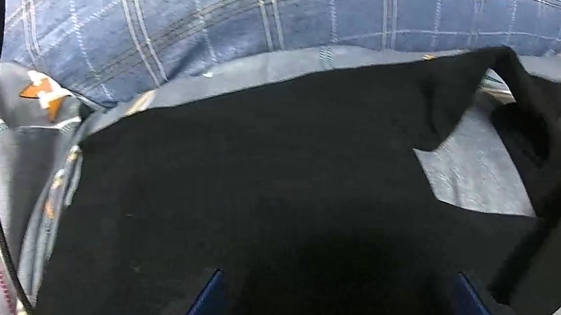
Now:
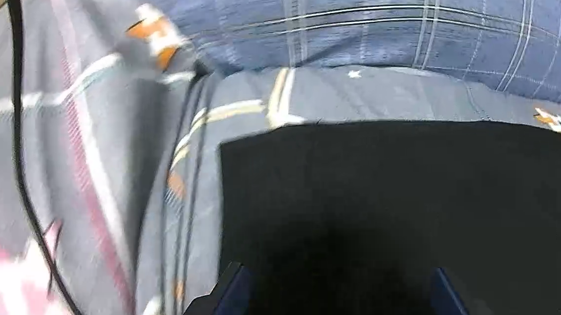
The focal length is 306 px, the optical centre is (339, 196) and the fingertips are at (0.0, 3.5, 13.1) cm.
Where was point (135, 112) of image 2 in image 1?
[17, 157]
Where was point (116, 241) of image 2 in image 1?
[2, 257]
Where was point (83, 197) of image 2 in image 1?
out of view
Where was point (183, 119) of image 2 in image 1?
[65, 155]
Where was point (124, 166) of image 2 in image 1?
[7, 200]
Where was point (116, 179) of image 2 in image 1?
[2, 210]
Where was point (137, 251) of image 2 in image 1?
[17, 264]
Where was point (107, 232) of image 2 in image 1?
out of view
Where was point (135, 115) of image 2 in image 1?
[17, 160]
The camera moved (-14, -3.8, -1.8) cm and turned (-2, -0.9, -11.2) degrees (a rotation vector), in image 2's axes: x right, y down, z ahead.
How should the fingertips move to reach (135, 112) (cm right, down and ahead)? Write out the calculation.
In image 1: (17, 157)
Lens distortion: too large to triangulate
Estimated depth: about 17.9 cm
Right of the camera: about -14.8 cm
Down from the camera: about -6.1 cm
From the fingertips = (right, down, depth) - fingertips = (-14.8, -6.1, 17.9) - (0.0, 3.5, 13.1) = (-14.8, -9.6, 4.8) cm
If I closed now, would that point be between the fingertips? no
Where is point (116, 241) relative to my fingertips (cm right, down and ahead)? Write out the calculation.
In image 1: (2, 257)
Lens distortion: too large to triangulate
Estimated depth: about 14.7 cm
Right of the camera: about -13.4 cm
Down from the camera: about 2.7 cm
From the fingertips = (right, down, depth) - fingertips = (-13.4, 2.7, 14.7) - (0.0, 3.5, 13.1) = (-13.4, -0.8, 1.6) cm
If I closed now, would that point be between the fingertips? no
